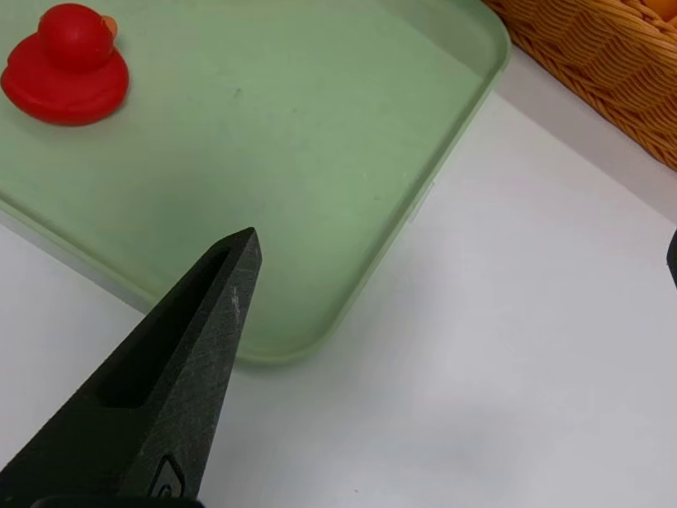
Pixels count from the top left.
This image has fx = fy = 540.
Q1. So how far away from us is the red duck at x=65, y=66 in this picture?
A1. Looking through the camera, the red duck at x=65, y=66 is about 24.3 cm away.

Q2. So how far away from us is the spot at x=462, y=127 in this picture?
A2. Looking through the camera, the spot at x=462, y=127 is about 30.5 cm away.

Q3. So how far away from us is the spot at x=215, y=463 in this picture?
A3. Looking through the camera, the spot at x=215, y=463 is about 22.7 cm away.

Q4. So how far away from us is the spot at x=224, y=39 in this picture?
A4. Looking through the camera, the spot at x=224, y=39 is about 29.9 cm away.

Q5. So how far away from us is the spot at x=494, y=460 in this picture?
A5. Looking through the camera, the spot at x=494, y=460 is about 24.7 cm away.

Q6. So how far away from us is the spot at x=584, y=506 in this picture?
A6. Looking through the camera, the spot at x=584, y=506 is about 24.7 cm away.

